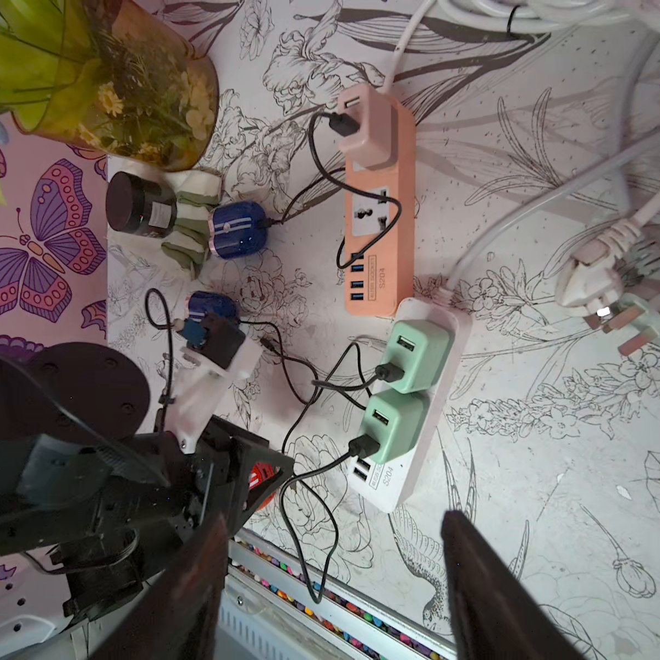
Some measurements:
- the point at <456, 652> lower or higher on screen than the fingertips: lower
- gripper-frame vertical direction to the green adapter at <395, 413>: down
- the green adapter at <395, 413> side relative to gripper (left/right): right
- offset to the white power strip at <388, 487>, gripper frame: 1.7 inches right, then 5.9 inches down, then 5.8 inches forward
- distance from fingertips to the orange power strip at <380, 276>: 8.6 inches
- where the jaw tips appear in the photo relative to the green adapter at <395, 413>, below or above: below
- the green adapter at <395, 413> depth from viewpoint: 9.4 inches
